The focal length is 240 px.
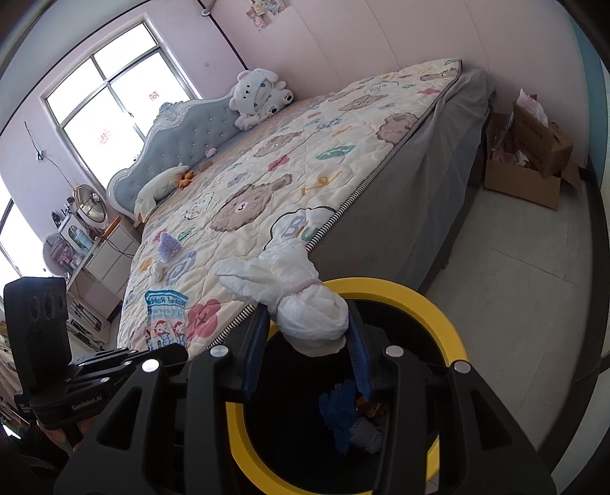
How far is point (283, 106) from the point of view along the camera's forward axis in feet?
6.659

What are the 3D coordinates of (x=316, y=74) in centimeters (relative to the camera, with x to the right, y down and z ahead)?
(8.4, -150.6, 162.8)

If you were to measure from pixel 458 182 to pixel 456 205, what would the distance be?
71 mm

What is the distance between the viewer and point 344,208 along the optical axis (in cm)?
37.3

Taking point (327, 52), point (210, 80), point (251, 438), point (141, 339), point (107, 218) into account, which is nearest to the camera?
point (251, 438)

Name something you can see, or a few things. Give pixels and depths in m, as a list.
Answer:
- white tissue wad [305,305]: 0.103 m
- yellow-rimmed bin [431,305]: 0.209 m

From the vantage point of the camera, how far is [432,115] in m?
0.496

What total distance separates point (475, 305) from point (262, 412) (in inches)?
29.01

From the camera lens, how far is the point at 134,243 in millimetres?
1719

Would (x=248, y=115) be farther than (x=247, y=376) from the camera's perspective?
Yes

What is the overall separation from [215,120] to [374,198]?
7.642 feet

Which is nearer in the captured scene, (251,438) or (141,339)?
(251,438)

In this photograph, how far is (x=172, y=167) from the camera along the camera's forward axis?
1950mm

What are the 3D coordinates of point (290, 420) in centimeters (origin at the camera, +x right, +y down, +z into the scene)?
(-2.6, 27.8, 30.1)

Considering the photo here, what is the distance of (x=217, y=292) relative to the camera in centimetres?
35.4

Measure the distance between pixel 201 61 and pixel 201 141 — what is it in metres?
1.046

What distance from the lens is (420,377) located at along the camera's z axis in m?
0.063

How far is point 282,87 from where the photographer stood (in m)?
1.947
